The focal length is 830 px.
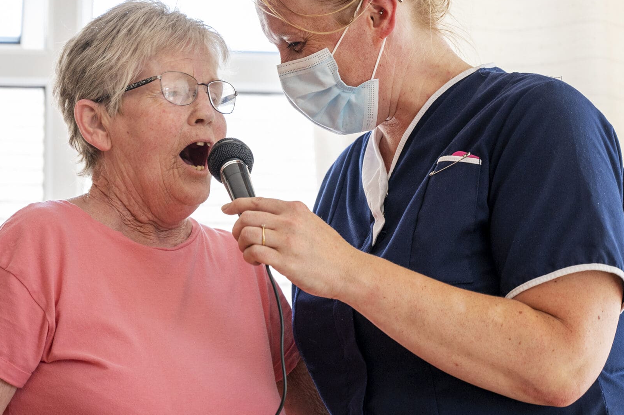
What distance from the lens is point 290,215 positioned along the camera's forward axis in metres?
1.12

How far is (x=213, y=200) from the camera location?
9.25ft

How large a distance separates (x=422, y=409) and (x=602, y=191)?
409mm

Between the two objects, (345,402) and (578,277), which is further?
(345,402)

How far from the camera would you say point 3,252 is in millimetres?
1326

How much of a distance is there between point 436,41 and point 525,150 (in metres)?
0.35

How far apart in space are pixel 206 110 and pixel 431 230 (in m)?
0.51

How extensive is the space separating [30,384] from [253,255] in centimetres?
48

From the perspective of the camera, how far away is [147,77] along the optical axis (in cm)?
152

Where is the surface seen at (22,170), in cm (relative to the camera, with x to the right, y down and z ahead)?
(-95, -12, 268)

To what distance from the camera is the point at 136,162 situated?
152cm

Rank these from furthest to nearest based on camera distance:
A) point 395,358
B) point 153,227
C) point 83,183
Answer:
1. point 83,183
2. point 153,227
3. point 395,358

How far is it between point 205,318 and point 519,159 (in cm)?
65

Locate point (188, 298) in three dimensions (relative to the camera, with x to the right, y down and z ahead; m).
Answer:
(-0.22, 0.17, 1.51)

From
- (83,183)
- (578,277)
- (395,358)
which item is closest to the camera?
(578,277)

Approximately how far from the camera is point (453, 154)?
4.17 feet

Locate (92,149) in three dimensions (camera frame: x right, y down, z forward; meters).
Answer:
(-0.43, -0.11, 1.60)

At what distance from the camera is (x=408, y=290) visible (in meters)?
1.11

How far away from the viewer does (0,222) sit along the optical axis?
8.76ft

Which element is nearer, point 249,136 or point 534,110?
point 534,110

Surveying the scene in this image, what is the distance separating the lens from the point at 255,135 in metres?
2.82

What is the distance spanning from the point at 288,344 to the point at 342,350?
281 mm
